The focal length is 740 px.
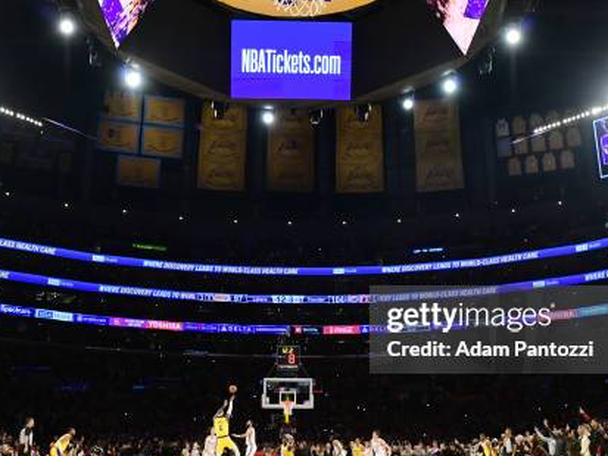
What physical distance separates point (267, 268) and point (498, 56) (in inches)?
605

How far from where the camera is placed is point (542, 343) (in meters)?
37.5

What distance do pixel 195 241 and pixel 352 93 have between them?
23004 mm

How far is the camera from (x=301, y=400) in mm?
27819

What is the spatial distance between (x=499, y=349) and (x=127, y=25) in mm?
27104

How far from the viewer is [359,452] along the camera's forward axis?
22.3 metres

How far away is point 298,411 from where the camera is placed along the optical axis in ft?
117

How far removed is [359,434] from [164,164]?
16405mm

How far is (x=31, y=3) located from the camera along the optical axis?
2635 cm

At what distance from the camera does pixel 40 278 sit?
35.2m

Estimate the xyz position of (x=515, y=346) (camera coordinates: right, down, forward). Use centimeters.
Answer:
(1065, 595, 3738)

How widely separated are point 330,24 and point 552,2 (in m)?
9.77

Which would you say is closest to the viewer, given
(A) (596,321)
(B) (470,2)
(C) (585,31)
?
(B) (470,2)

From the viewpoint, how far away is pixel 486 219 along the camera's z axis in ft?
124

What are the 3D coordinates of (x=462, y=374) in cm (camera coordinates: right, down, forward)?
(811, 748, 3791)

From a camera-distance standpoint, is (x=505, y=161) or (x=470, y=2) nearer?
(x=470, y=2)

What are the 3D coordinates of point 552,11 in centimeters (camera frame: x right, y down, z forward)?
(809, -706, 2424)

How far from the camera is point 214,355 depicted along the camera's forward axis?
37.5 metres

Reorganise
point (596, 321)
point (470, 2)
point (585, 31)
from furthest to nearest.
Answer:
1. point (596, 321)
2. point (585, 31)
3. point (470, 2)

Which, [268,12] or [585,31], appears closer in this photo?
[268,12]

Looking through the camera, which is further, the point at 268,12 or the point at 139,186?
the point at 139,186

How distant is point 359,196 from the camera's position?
39.5 m

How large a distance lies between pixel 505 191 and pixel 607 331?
8.04 metres
